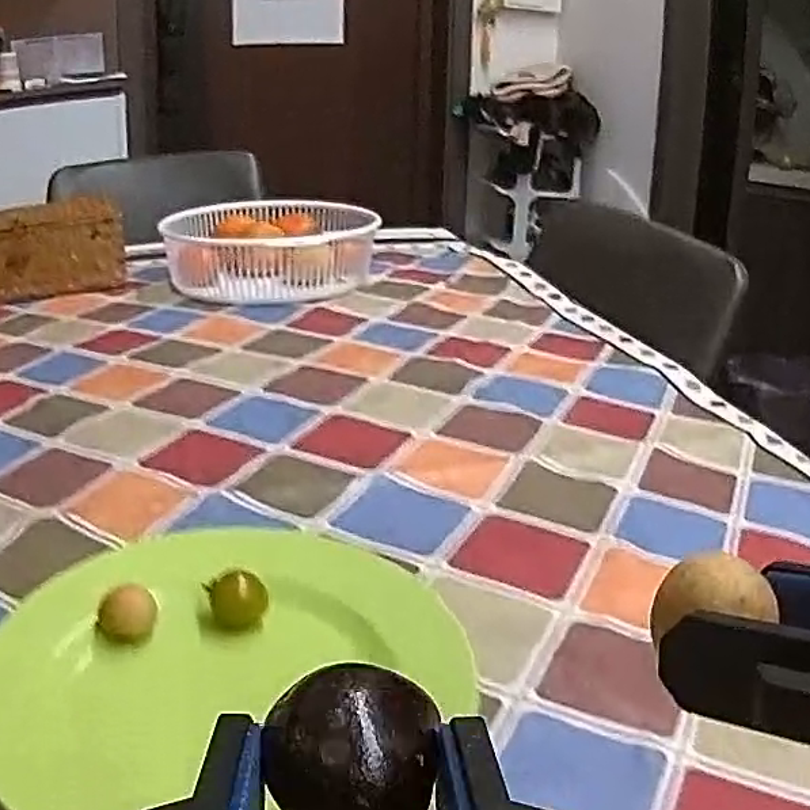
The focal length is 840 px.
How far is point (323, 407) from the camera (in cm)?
63.8
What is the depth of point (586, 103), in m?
2.025
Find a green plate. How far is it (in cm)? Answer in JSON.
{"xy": [83, 730], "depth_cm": 33.5}
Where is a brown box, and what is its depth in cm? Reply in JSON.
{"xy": [68, 246], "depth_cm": 91.3}
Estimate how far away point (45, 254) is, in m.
0.907
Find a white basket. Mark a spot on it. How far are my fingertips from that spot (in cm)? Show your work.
Where the fingertips would meet: pixel (347, 746), depth ~ 13.1 cm
White basket: pixel (225, 270), depth ~ 85.6 cm
Forward = object depth - fingertip depth = 85.6 - 13.1 = 72.5 cm
Right of the fingertips ~ -13.1 cm
Down from the fingertips ~ -31.0 cm
Distance = sqrt(forward**2 + right**2 + down**2) = sqrt(72.5**2 + (-13.1)**2 + (-31.0)**2) = 79.9 cm
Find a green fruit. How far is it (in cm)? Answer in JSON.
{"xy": [234, 594], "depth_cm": 38.9}
